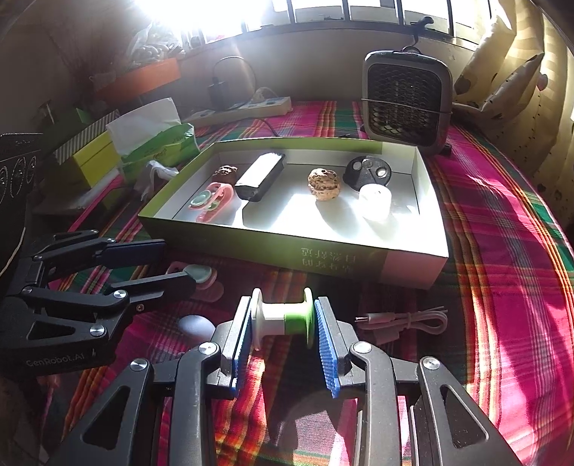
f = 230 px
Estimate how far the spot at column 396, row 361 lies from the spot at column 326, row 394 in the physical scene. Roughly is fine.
5 centimeters
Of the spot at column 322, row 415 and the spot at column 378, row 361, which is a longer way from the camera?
the spot at column 322, row 415
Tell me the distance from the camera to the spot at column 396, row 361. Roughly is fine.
7 centimeters
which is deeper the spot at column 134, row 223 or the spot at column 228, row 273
the spot at column 134, row 223
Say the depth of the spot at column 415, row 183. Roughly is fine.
20 centimeters
